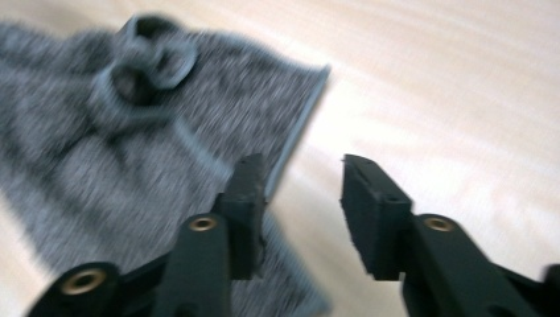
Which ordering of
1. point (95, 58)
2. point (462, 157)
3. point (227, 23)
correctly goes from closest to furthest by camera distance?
point (462, 157)
point (95, 58)
point (227, 23)

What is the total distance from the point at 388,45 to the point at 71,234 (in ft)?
0.71

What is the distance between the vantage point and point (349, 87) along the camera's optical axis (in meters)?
0.18

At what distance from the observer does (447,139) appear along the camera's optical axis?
159mm

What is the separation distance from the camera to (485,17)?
7.59 inches

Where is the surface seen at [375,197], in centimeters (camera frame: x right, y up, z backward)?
(2.5, -1.0, -7.4)

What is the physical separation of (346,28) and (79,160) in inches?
7.47

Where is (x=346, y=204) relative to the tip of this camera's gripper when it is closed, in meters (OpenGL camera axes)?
(0.014, -0.009, 0.014)

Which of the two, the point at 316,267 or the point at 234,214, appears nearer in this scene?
the point at 234,214

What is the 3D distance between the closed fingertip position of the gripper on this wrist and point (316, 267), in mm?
53

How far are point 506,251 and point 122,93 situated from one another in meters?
0.22

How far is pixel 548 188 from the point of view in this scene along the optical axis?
0.472ft

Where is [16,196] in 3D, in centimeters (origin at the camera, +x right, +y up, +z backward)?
(-14.8, -2.1, -16.1)

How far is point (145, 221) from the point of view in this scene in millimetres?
150

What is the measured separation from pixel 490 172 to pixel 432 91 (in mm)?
56

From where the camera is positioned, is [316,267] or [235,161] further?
[235,161]

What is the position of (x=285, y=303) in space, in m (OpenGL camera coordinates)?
(0.003, -0.066, -0.131)

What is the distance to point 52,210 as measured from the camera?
0.16m

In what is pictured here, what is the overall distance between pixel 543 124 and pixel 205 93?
196 mm

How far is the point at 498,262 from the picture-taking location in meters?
0.13

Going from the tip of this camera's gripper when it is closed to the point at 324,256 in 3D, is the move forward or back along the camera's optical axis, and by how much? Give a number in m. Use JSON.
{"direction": "forward", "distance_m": 0.026}

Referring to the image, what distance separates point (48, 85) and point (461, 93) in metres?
0.25

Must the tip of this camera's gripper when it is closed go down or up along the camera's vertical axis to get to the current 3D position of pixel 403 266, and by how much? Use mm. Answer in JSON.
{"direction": "down", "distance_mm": 21}

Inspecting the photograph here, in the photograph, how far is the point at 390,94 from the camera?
0.570 feet

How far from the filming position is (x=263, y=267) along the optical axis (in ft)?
0.45

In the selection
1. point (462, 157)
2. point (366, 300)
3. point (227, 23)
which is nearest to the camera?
point (366, 300)

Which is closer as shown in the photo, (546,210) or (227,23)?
(546,210)
